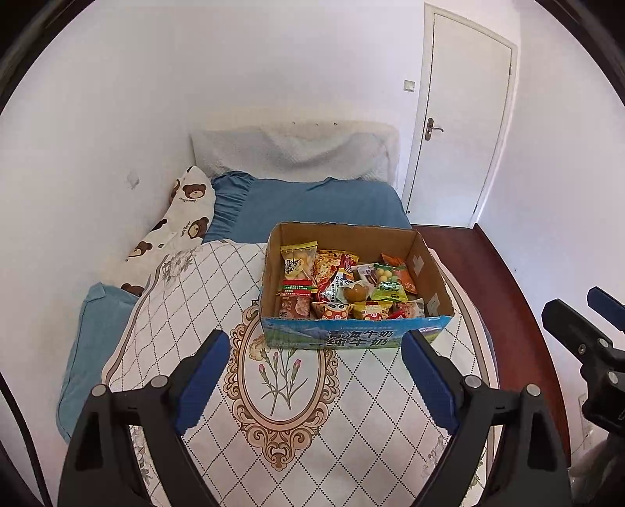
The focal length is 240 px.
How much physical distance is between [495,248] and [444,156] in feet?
3.31

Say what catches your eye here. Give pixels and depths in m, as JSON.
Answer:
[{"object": "blue sheet", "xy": [313, 203], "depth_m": 1.416}, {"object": "bear-print pillow", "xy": [176, 234], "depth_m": 1.201}, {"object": "open cardboard box", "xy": [354, 337], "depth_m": 0.383}, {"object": "white diamond-pattern quilt", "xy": [274, 410], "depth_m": 0.354}]

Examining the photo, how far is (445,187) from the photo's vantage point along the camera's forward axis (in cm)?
178.0

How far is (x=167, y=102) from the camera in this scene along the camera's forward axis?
106.9cm

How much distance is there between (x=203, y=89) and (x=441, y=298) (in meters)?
1.80

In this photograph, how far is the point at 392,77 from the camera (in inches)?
47.12

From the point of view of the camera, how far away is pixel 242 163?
1595 mm

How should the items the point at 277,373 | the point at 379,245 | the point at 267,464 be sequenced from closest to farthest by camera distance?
the point at 267,464 < the point at 277,373 < the point at 379,245

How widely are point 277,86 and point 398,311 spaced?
1.57m

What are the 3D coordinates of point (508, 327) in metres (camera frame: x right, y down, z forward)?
(1.477, 0.456, 1.292)

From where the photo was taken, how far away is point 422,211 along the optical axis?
76.34 inches

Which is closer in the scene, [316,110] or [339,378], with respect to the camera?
[339,378]

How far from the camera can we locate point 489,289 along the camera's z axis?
154.5 centimetres

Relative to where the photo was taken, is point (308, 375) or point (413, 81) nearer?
point (308, 375)

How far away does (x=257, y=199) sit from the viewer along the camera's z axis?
1476 mm

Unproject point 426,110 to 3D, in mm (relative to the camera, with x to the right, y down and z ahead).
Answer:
(860, -1142, 1343)

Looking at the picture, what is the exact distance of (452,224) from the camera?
6.713ft

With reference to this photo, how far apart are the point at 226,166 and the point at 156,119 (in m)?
0.66
